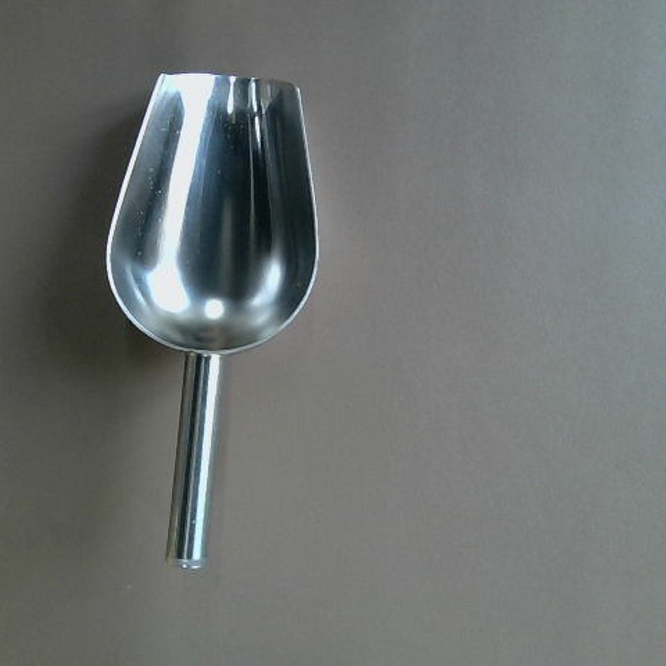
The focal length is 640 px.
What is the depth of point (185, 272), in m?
0.294
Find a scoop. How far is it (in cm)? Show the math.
Pixel: (215, 262)
Opposite edges: (170, 557), (236, 76)
Span in the image = sqrt((236 - 170)^2 + (557 - 76)^2) = 486 px
Actual span ≈ 22.4 cm
Depth = focal length * actual span / span in the image = 640 * 22.4 / 486 = 29.5 cm
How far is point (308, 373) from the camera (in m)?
0.333
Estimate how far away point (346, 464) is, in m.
0.333
